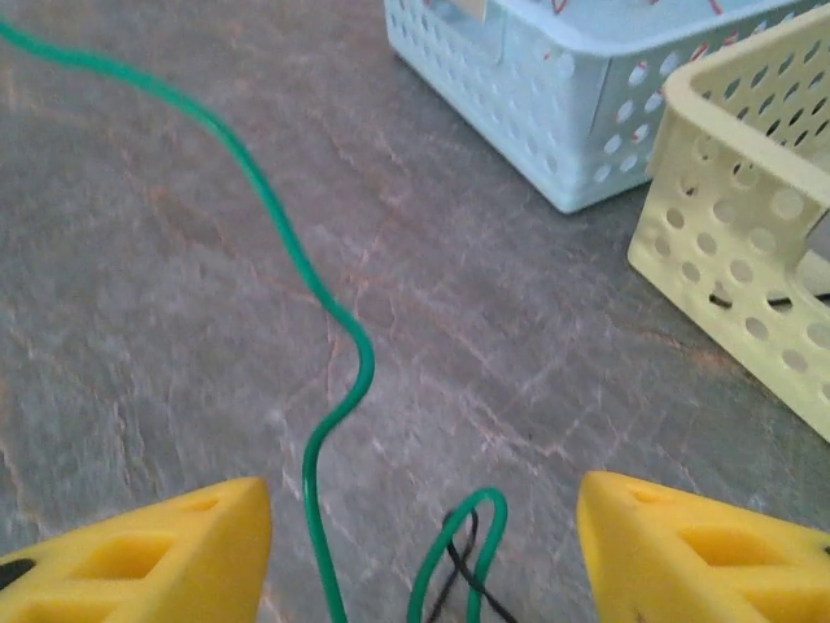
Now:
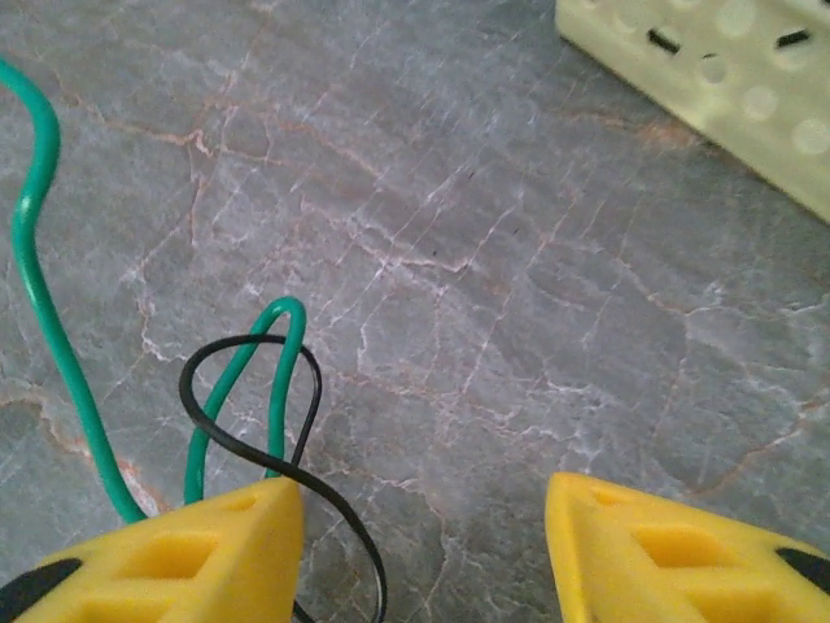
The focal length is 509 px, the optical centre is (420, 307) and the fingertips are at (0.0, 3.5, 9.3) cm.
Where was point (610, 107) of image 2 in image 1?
[669, 330]
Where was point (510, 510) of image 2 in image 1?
out of view
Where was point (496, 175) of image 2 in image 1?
[579, 375]
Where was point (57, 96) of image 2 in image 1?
[219, 247]
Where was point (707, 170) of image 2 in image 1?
[747, 397]
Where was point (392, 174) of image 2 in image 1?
[495, 361]
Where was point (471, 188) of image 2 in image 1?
[559, 384]
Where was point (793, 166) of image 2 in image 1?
[817, 409]
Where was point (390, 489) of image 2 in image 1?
out of view
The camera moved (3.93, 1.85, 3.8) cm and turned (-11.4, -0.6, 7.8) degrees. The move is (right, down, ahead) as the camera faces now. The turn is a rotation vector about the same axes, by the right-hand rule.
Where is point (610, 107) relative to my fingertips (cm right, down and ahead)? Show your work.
Same point in image 1: (669, 330)
Lens distortion: small
With the camera's turn undone = (669, 330) rotated by (11.4, 0.6, -7.8) degrees = (674, 193)
Shift in y = 193 - 107 = 86 px
Pixels from centre = 193 - 307 = -114 px
Depth = (focal length · move down - pixels from centre · move ahead) / shift = (509 · 1.85 - (-114) · 3.8) / 86 = (941.65 - (-433.2)) / 86 = 1374.85 / 86 = 16.0 cm
Right of the camera = (x - centre x) · depth / focal length = (610 - 420) · 16.0 / 509 = 6.0 cm
Down from the camera = (y - centre y) · depth / focal length = (107 - 307) · 16.0 / 509 = -6.3 cm
From the fingertips = (right, down, depth) - fingertips = (6.0, -6.3, 16.0) - (0.0, 3.5, 9.3) = (6.0, -9.8, 6.7) cm
Between the fingers? no
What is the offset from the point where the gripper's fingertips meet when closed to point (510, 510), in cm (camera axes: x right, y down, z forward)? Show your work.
Same point in image 1: out of view, so can't triangulate
Depth ≈ 11.2 cm
Right of the camera = (x - centre x) · depth / focal length = (510 - 420) · 11.2 / 509 = 2.0 cm
Down from the camera = (y - centre y) · depth / focal length = (510 - 307) · 11.2 / 509 = 4.5 cm
From the fingertips = (right, down, depth) - fingertips = (2.0, 4.5, 11.2) - (0.0, 3.5, 9.3) = (2.0, 1.0, 1.9) cm
Between the fingers? maybe
